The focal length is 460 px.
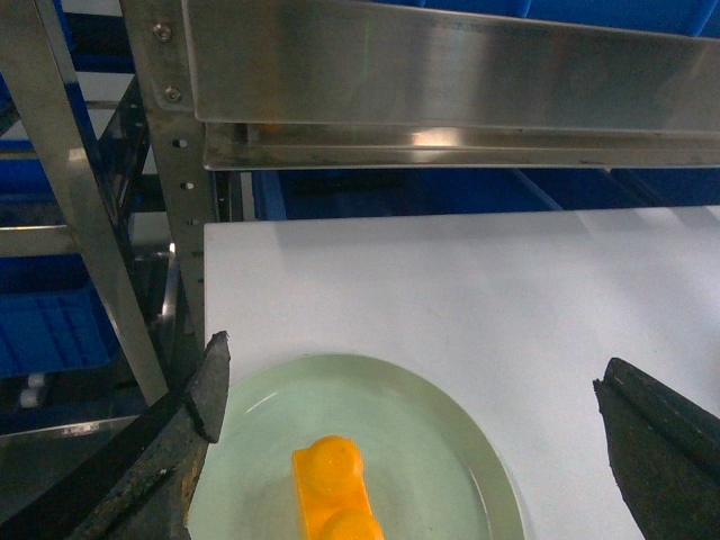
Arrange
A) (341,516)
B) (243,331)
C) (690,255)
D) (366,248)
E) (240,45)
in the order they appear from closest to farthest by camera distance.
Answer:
(341,516) < (240,45) < (243,331) < (366,248) < (690,255)

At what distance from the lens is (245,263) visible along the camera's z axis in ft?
1.139

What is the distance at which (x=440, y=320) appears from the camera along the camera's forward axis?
0.345 metres

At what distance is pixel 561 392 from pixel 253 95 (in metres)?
0.281

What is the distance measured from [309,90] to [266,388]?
0.178 metres

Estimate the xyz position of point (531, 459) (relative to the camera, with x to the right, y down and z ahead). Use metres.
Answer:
(0.098, 0.112, 0.285)

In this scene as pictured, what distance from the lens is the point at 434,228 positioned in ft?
1.356

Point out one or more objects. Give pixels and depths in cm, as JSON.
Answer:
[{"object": "yellow block", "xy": [334, 495], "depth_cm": 19.4}, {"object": "green plate", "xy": [450, 451], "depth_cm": 26.3}]

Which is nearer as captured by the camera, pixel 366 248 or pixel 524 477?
pixel 524 477

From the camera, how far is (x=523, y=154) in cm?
36.4

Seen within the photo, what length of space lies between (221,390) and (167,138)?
0.386 m

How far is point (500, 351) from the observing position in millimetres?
336

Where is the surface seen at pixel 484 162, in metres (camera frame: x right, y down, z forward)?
(0.083, -0.090, 0.345)

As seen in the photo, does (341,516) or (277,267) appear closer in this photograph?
(341,516)

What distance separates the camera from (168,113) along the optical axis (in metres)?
0.392

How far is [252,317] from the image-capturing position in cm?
31.6

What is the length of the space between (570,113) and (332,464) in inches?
11.23

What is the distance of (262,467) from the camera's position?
0.246 meters
